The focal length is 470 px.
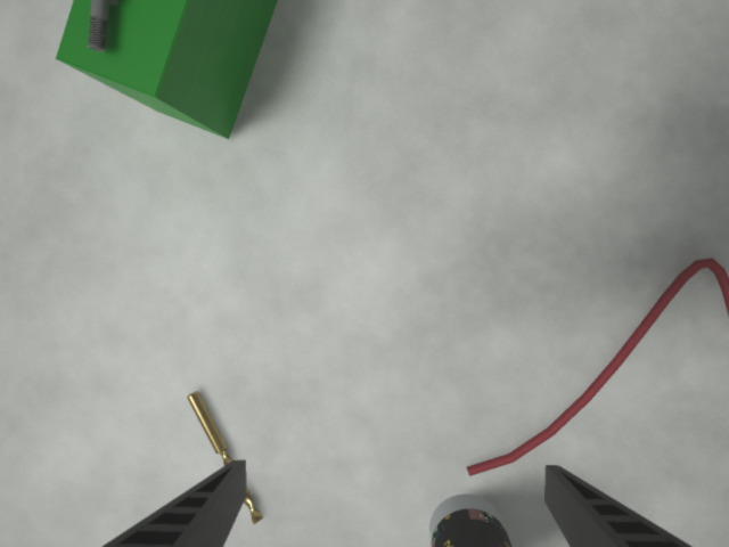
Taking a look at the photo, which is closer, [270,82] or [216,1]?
[216,1]

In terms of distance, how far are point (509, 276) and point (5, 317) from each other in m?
0.301

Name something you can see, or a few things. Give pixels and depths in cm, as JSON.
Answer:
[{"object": "bolt", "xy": [99, 24], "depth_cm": 17.9}, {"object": "box", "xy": [174, 55], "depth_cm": 18.8}]

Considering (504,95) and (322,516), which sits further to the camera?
(322,516)

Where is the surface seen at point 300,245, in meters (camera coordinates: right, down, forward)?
(-0.037, -0.016, 0.272)

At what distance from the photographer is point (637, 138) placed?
25.5 cm

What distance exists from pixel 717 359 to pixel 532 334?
3.98 inches

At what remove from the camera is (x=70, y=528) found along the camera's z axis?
0.296 metres

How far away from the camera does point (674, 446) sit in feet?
0.876

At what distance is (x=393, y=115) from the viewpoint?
263mm

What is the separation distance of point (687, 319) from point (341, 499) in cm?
22.2

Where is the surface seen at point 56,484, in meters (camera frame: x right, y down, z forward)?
(-0.191, 0.131, 0.294)

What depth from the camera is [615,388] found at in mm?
267

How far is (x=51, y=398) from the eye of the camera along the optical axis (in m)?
0.289

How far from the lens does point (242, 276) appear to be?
0.904 feet

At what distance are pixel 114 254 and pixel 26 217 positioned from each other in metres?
0.058

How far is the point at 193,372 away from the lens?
0.926 ft
